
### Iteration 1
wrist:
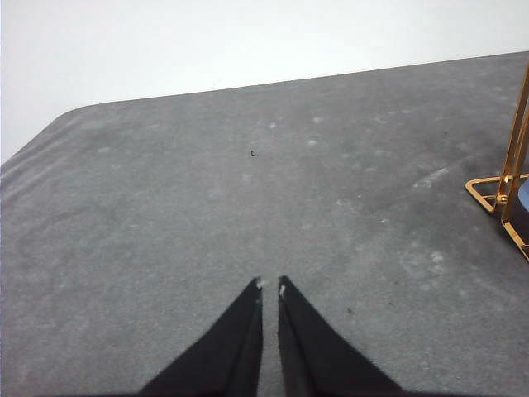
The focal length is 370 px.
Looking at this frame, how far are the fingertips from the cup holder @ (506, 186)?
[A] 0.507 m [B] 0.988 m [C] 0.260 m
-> [C]

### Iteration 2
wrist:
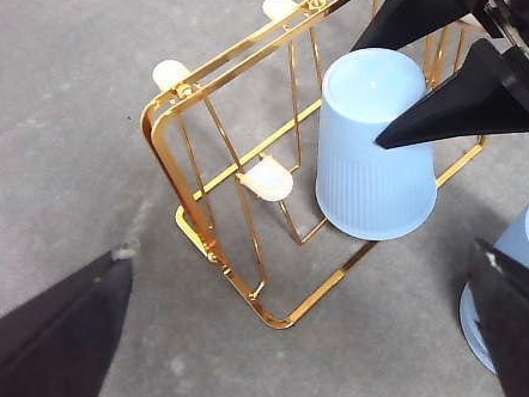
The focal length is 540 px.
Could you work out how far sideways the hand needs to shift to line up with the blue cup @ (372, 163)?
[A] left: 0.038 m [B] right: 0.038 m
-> [B]

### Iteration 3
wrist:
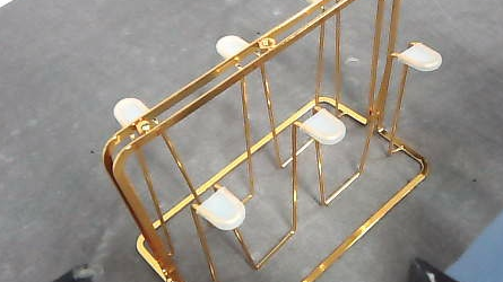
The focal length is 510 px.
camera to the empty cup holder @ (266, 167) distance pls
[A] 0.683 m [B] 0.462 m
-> [B]
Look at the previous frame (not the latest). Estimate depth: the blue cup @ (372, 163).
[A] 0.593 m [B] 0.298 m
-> [B]
